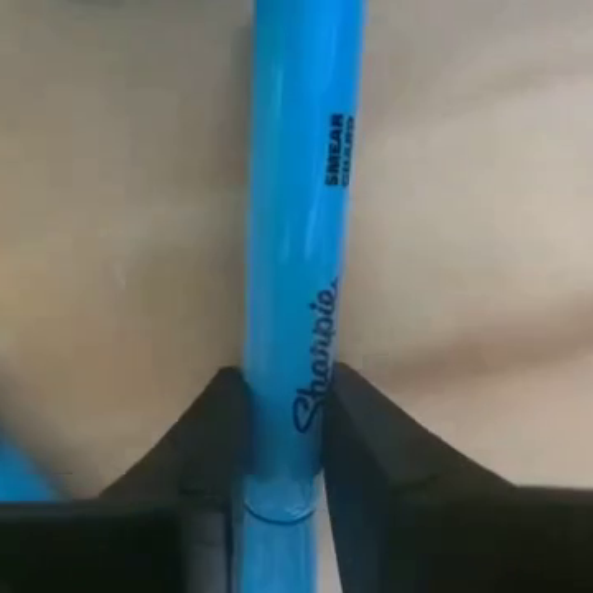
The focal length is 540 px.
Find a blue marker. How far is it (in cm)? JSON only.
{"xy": [308, 30], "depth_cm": 7.9}
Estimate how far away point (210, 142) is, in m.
0.102
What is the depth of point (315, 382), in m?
0.093
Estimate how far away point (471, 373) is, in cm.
11.4
